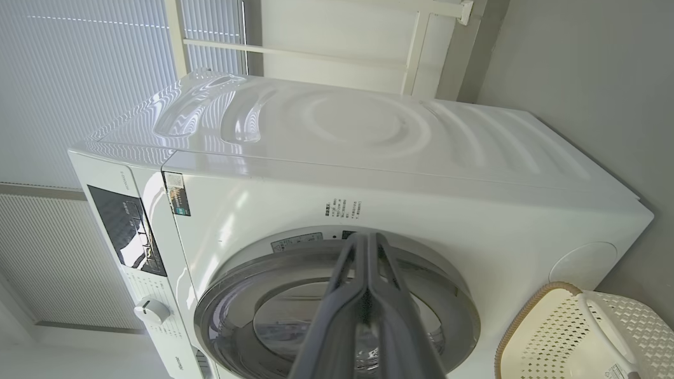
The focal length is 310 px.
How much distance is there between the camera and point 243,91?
0.691m

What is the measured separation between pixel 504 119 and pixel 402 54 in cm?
65.9

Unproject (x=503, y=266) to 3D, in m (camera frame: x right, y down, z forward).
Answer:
(0.268, 0.124, 0.477)

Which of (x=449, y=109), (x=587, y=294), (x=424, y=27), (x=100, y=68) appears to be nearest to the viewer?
(x=587, y=294)

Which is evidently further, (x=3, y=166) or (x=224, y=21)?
(x=3, y=166)

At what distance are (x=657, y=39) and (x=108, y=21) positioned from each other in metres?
1.736

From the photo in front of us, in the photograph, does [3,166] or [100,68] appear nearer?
[100,68]

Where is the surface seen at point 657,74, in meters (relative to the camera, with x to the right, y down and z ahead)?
(0.517, -0.190, 0.470)

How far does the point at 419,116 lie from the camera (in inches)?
27.73

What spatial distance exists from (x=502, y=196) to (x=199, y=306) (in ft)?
1.550

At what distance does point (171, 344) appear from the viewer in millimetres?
626

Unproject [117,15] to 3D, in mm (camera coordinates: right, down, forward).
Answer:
(-875, -694, 1326)

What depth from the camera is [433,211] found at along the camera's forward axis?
425 millimetres

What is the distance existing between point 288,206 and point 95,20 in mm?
1463

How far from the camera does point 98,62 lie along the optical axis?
55.57 inches

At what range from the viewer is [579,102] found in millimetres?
640

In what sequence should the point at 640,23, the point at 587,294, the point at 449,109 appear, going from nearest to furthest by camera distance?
the point at 587,294 → the point at 640,23 → the point at 449,109

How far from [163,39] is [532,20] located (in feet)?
4.449

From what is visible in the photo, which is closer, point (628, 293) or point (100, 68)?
point (628, 293)

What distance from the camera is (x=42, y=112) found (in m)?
1.520

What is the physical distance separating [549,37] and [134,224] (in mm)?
977

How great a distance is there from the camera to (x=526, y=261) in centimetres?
47.0

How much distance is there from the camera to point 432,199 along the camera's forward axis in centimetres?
41.6
